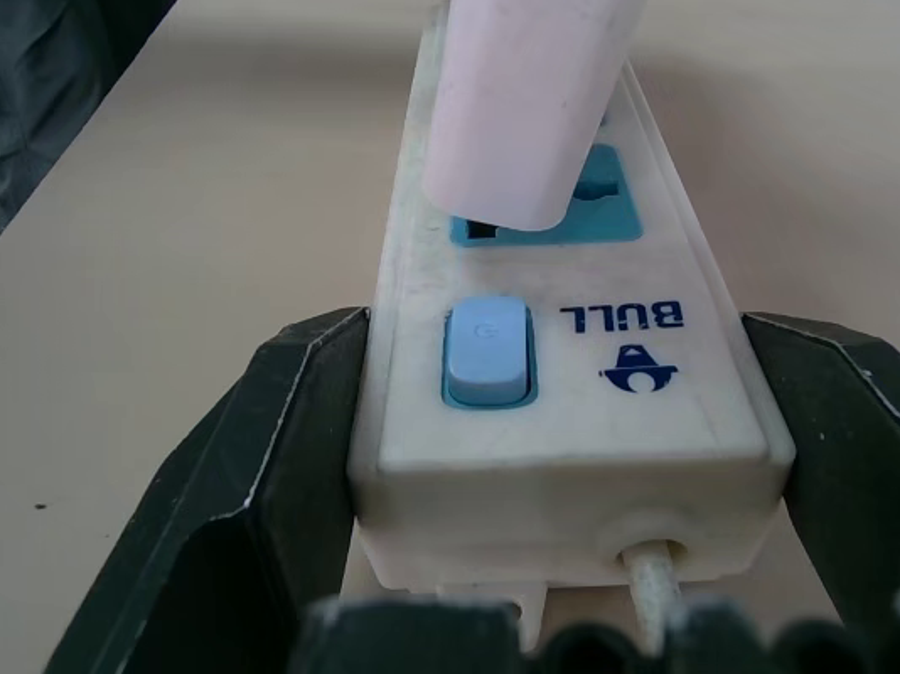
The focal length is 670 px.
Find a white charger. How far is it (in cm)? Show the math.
Location: (546, 42)
Opposite edges: (446, 23), (626, 53)
Size in pixels = √((626 − 446)² + (53 − 23)²) = 182 px
Actual size ≈ 2.3 cm
Depth = focal length × actual size / size in pixels = 670 × 2.3 / 182 = 8.5 cm
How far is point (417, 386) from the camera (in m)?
0.09
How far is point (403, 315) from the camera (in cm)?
9.7
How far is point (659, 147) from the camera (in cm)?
13.2
